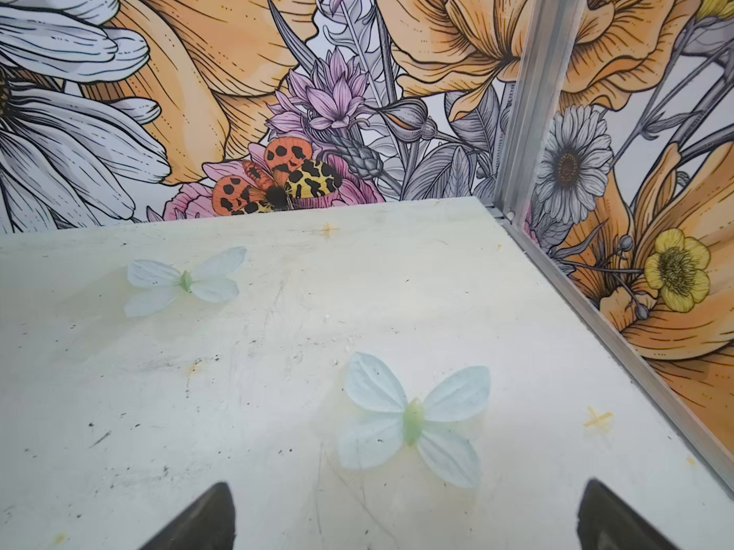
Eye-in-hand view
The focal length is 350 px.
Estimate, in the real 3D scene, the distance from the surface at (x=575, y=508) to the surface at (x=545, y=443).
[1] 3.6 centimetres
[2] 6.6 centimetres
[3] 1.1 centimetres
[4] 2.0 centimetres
[1]
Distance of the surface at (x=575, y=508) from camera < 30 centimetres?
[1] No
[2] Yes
[2]
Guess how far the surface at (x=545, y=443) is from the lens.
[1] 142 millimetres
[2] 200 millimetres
[2]
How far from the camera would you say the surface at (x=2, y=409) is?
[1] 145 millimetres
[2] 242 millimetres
[2]
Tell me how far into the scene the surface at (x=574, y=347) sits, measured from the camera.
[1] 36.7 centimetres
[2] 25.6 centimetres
[2]
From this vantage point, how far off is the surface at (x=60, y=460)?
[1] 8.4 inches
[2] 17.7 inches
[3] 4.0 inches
[1]
